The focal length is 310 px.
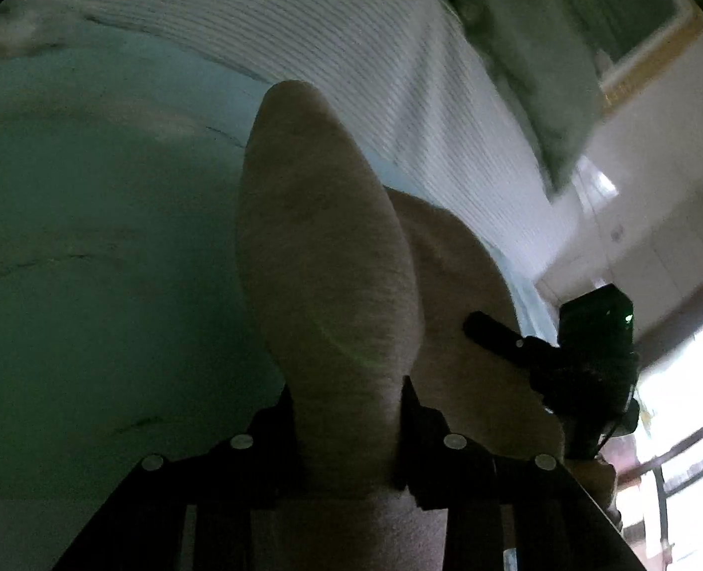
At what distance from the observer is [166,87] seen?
0.214m

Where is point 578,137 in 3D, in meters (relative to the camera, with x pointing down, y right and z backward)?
(-0.324, 0.478, -0.465)

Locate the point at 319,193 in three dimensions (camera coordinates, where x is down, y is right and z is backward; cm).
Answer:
(-3.9, -1.4, -12.8)

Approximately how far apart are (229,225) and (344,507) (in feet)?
0.599

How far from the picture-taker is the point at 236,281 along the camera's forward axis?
18.1 centimetres

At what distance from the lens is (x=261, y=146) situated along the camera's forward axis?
0.142m

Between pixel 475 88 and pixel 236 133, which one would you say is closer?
pixel 236 133

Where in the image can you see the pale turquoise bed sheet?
(81,249)

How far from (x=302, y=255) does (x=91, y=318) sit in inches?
4.24

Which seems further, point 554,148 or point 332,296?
point 554,148

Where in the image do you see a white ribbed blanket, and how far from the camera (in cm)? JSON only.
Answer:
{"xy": [355, 49], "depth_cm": 31.8}

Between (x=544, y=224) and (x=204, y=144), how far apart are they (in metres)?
0.790

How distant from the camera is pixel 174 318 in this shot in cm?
14.1

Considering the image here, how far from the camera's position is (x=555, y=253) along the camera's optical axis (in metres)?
0.810

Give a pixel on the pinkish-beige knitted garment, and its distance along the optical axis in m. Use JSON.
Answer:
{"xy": [325, 269], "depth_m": 0.111}

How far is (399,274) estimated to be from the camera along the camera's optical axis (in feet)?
0.387

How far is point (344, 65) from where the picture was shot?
1.098 feet

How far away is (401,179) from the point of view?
0.457 meters

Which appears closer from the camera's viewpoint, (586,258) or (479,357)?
(479,357)

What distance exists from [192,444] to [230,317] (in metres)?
0.074
